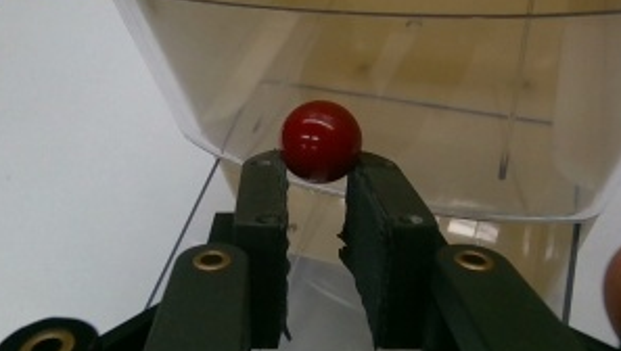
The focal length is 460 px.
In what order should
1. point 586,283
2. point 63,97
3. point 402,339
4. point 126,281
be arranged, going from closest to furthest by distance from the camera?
point 402,339 → point 586,283 → point 126,281 → point 63,97

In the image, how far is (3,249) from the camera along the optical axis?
27.2 centimetres

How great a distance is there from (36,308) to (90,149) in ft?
0.385

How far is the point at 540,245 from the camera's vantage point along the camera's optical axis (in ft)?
0.717

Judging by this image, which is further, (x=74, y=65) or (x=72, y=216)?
(x=74, y=65)

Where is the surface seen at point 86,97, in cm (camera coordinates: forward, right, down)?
(35.5, -18.2, -6.4)

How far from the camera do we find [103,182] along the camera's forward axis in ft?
0.960

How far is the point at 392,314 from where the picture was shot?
0.263 feet

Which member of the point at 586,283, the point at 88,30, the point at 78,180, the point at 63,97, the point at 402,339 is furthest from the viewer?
the point at 88,30

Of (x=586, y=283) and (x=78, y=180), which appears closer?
(x=586, y=283)

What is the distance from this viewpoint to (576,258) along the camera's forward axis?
0.699 ft

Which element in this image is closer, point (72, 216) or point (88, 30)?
point (72, 216)

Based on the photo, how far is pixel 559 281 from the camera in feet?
0.682

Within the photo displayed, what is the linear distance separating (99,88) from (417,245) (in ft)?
1.155

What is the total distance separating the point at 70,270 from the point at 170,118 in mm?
123

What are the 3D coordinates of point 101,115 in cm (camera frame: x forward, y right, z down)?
(33.7, -16.0, -4.6)

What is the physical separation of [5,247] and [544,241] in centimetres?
30.5

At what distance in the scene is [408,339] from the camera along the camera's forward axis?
0.268 feet

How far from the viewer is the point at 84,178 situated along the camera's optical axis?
0.298 meters

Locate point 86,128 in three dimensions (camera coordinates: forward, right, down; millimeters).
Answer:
(331, -169, -36)

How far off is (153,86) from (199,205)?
0.132 metres

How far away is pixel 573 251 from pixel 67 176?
0.301m

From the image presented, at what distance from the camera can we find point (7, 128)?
1.144ft
